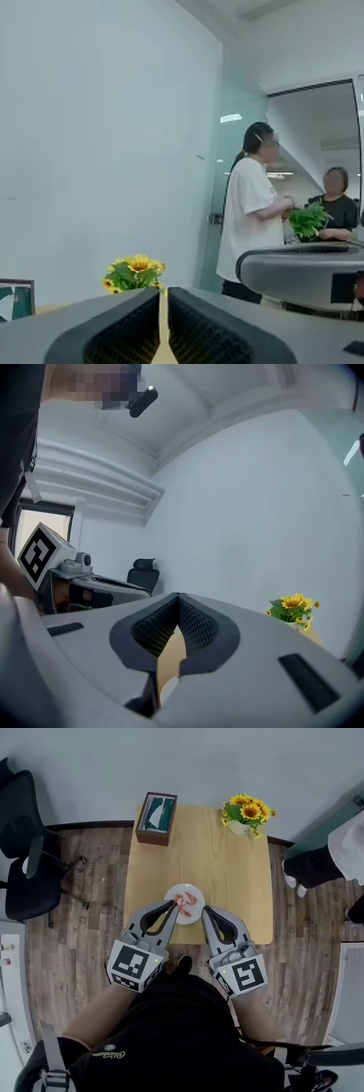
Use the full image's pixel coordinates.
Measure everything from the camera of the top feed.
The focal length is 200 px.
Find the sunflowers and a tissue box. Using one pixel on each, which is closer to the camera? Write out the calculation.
Sunflowers: at (134, 273), depth ≈ 54.8 cm
Tissue box: at (3, 300), depth ≈ 32.8 cm
Depths: 32.8 < 54.8
Closer: tissue box
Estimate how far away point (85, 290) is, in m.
0.872
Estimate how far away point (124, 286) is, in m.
0.545
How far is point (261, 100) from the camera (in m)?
1.842
